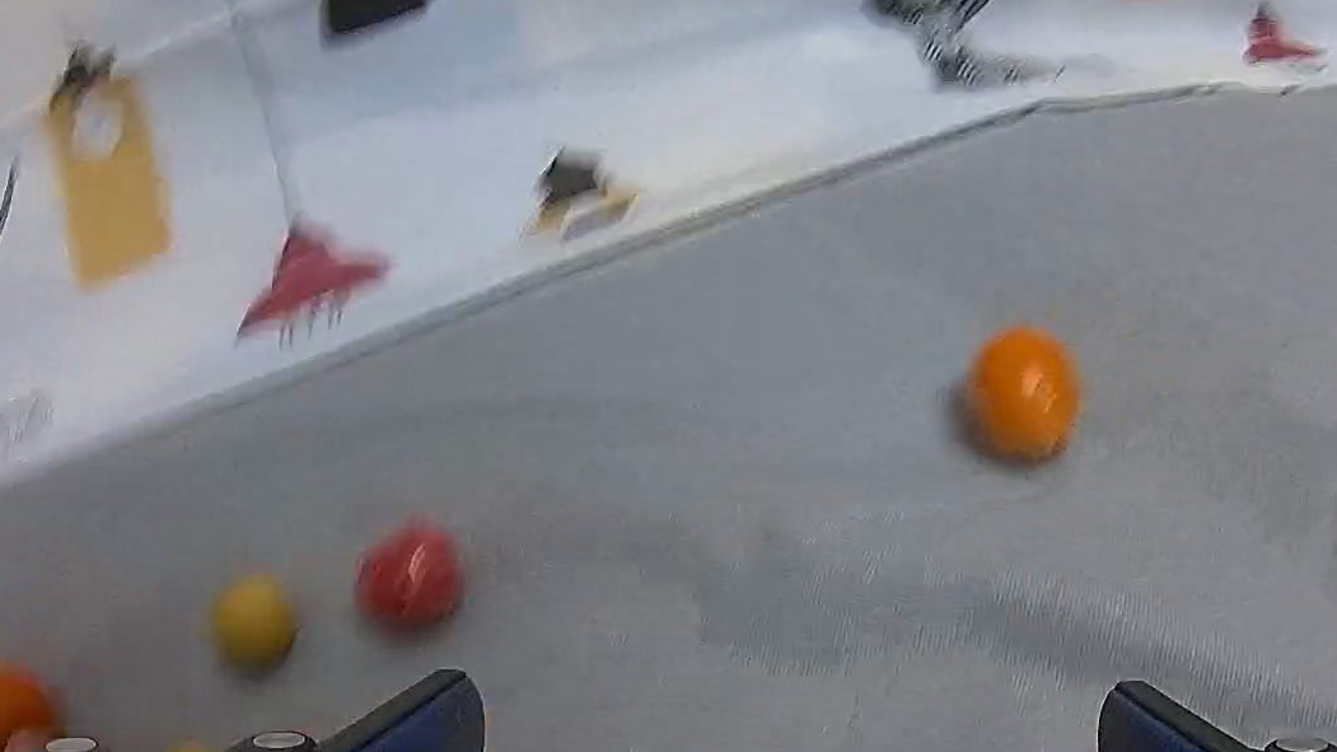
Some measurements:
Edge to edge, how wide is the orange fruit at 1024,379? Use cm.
Roughly 3.5 centimeters.
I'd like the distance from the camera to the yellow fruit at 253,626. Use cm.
It's 23.9 centimeters away.
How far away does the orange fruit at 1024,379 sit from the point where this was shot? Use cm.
Close to 27.2 centimeters.
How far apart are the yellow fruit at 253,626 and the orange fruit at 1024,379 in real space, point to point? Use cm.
Close to 23.7 centimeters.
